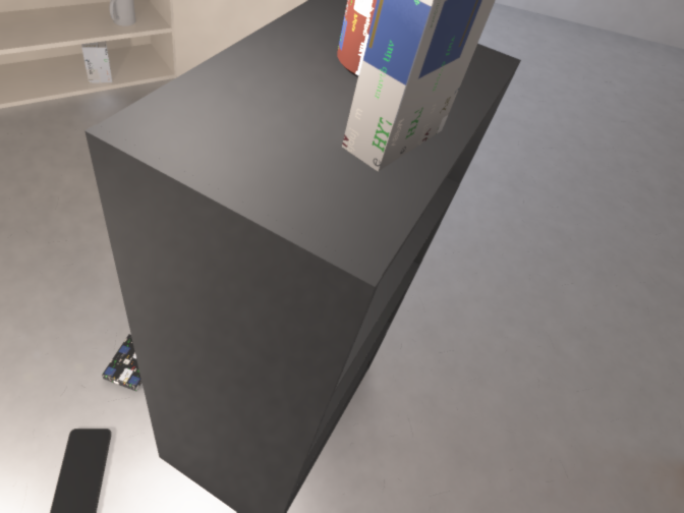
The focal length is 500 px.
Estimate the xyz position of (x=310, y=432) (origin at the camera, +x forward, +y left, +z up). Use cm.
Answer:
(49.5, 3.1, -17.3)

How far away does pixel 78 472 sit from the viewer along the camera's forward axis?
0.822 metres

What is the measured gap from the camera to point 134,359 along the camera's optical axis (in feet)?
3.147

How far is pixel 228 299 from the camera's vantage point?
1.349ft

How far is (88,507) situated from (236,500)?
246 millimetres

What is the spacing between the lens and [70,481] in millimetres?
810

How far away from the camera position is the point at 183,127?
382 millimetres

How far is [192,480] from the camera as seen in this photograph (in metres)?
0.858

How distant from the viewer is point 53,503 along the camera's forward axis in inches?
30.92

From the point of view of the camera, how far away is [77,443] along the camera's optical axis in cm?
85.1

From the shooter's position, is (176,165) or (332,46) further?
(332,46)

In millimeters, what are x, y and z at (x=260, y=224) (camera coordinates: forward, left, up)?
(331, 55, 21)

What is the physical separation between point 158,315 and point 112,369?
532 millimetres

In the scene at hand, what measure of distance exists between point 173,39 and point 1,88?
20.81 inches

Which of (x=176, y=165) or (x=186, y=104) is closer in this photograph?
(x=176, y=165)

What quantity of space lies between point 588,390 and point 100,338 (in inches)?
41.63

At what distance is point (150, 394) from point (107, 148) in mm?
424

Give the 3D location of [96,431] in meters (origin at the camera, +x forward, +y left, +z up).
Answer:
(0.871, 0.440, -0.312)

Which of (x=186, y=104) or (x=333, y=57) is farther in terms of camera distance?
(x=333, y=57)

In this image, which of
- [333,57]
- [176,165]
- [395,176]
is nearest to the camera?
[176,165]

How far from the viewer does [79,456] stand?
2.750 ft

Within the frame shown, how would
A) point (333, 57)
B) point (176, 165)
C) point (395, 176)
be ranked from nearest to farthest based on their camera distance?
point (176, 165)
point (395, 176)
point (333, 57)

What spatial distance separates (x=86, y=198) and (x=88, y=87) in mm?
490
